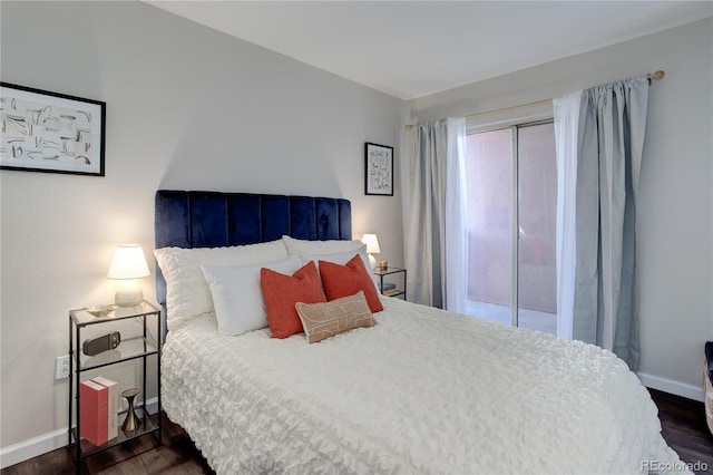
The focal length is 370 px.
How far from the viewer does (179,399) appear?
1.96m

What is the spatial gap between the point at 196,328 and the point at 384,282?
2.24 m

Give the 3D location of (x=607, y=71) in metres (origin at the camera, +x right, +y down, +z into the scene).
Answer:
(1.92, -1.27, 2.87)

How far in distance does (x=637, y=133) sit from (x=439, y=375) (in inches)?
94.6

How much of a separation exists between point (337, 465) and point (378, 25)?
8.38ft

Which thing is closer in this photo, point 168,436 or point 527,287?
point 168,436

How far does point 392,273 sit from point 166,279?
7.38ft

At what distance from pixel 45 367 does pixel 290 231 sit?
1.65 m

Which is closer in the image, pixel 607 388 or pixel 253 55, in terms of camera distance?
pixel 607 388

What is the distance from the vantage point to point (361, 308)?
2145 millimetres

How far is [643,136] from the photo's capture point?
265 centimetres

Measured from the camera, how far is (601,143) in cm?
284

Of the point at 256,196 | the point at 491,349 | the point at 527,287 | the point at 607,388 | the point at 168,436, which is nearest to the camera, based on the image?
the point at 607,388

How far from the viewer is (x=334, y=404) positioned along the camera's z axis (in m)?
1.28

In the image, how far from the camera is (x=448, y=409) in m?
1.23

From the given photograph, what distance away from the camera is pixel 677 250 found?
263 centimetres

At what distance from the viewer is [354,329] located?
208 centimetres

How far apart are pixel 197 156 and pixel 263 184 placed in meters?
0.52

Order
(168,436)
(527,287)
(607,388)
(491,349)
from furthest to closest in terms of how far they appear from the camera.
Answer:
(527,287), (168,436), (491,349), (607,388)

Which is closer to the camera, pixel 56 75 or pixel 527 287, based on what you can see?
pixel 56 75

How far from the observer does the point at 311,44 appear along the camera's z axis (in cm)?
282

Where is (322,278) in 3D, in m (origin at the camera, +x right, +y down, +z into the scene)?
(-0.22, 0.26, 2.39)

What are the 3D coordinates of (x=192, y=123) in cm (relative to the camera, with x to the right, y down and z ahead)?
(-110, -77, 251)
